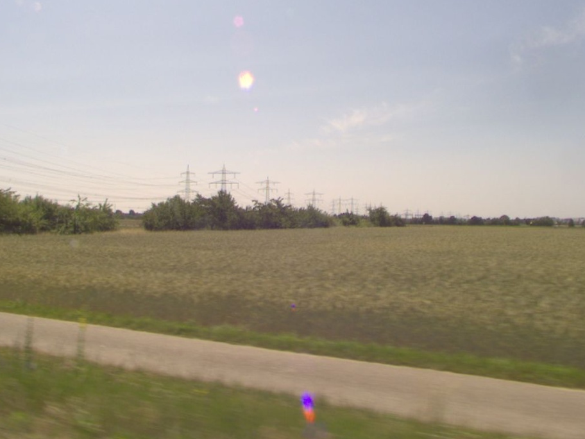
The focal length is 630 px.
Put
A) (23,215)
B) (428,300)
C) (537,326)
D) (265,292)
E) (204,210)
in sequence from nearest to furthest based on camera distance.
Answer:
1. (537,326)
2. (428,300)
3. (265,292)
4. (23,215)
5. (204,210)

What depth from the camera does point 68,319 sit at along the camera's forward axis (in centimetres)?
1541

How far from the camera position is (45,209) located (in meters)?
59.5

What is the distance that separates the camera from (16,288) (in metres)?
18.8

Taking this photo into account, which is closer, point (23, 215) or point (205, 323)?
point (205, 323)

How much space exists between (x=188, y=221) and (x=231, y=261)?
176ft

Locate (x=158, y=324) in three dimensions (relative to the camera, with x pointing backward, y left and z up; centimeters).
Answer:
(-1429, 307, -229)

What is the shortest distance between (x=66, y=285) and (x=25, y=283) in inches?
93.4

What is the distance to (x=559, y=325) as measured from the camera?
37.9ft

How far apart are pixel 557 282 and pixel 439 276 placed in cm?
301

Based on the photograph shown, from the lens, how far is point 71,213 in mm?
60315

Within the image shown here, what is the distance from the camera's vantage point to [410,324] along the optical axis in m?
12.3

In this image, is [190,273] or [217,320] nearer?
[217,320]

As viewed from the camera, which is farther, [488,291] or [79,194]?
[79,194]

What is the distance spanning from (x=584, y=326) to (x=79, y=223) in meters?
54.6

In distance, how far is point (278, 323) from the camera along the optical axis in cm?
1379

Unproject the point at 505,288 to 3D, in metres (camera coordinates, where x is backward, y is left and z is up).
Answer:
(-15.65, -5.18, -1.61)

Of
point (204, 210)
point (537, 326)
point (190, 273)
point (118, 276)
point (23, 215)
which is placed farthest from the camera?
point (204, 210)

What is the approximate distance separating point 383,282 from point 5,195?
42.8m

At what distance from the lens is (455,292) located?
14.6m

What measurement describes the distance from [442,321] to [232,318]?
5.47 m

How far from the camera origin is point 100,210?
2447 inches

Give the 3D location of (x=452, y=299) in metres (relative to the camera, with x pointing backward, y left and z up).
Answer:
(-13.30, -3.32, -1.60)
